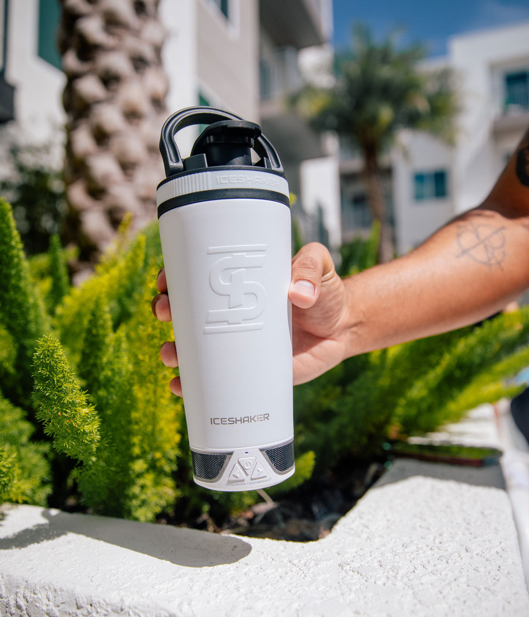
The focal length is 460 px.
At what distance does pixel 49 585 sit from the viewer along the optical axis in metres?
0.63

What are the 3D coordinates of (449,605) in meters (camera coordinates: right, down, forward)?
(0.23, 0.37, 0.56)

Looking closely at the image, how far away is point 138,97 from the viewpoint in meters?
2.01

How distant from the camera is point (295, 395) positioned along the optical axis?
113cm

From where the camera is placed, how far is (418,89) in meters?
12.1

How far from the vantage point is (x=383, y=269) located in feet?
3.48

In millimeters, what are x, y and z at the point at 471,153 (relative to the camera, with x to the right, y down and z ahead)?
(7444, -5573, 16422)

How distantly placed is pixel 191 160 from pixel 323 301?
408 mm

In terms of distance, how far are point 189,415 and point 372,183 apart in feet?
44.3

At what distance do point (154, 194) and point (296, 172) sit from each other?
36.6 feet

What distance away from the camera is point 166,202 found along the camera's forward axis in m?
0.64

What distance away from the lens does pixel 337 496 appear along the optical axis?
1218 mm

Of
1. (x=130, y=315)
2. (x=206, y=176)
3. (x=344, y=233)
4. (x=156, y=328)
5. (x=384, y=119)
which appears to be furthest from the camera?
(x=344, y=233)

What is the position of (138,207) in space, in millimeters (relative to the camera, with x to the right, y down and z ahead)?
(-551, -443, 1997)

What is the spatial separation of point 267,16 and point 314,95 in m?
2.30

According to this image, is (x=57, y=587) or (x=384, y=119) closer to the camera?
(x=57, y=587)

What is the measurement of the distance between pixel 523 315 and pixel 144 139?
1.66 m

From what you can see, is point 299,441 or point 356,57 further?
point 356,57

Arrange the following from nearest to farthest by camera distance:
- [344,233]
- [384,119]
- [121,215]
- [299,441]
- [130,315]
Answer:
[299,441], [130,315], [121,215], [384,119], [344,233]

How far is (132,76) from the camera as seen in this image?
6.66 ft

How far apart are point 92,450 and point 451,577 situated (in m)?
0.54

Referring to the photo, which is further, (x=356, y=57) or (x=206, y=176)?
(x=356, y=57)

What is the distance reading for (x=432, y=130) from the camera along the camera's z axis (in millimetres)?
12969
